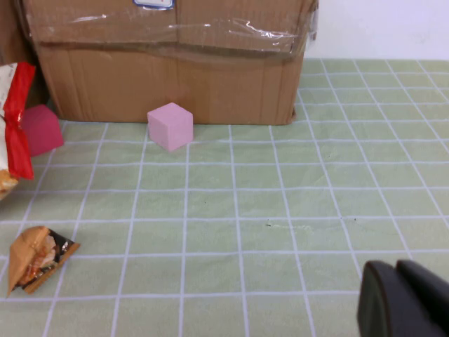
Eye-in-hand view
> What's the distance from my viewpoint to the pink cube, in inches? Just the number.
16.0
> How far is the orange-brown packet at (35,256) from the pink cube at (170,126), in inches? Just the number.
6.6
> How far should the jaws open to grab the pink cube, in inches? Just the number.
1.9
